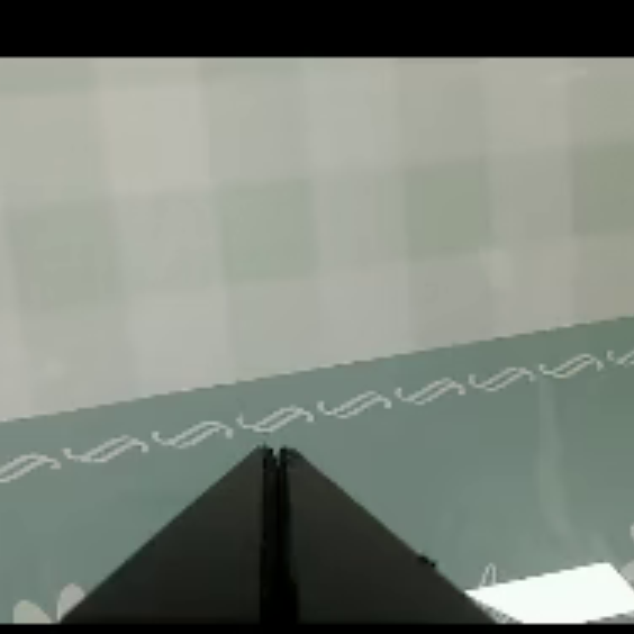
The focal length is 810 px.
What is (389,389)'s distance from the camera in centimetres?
34.8

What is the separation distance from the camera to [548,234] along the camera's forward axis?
360 millimetres

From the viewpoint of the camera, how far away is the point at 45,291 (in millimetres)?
301

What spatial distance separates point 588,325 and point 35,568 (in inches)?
10.26

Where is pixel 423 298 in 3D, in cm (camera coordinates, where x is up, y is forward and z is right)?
(0.8, 34.7, 4.5)

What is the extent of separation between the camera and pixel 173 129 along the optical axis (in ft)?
1.009

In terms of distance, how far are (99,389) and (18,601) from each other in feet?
0.300

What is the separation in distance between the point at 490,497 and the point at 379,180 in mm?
153

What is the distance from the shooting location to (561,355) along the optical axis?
371 millimetres

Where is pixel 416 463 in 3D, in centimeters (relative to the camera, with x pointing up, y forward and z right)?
(-6.5, 35.7, 4.4)

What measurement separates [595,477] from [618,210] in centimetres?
12.5

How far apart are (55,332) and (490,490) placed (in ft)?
0.670

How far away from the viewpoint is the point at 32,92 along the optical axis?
291 millimetres

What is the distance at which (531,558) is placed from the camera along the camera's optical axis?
38.1 cm

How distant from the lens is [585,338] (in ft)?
1.226

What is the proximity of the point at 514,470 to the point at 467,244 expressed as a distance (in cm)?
10.7

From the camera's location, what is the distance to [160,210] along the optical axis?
310 millimetres

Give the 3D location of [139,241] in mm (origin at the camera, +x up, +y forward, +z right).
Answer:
(29, 309, -68)
